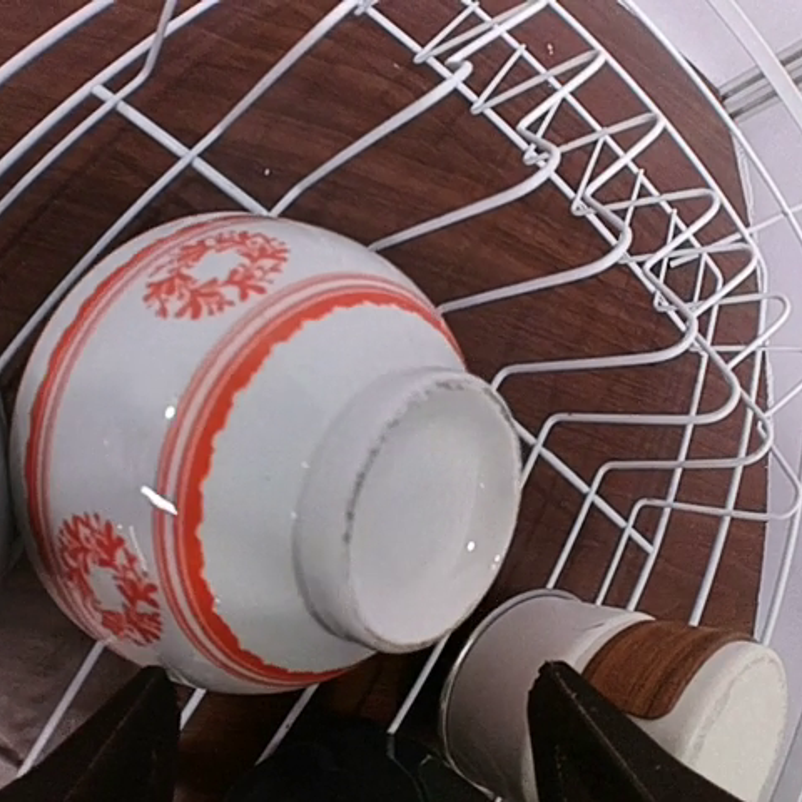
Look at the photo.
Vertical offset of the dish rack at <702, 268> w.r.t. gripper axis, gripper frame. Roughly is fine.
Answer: 42 millimetres up
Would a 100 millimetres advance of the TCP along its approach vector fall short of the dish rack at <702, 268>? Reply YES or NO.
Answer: YES
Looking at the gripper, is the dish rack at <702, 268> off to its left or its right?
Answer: right
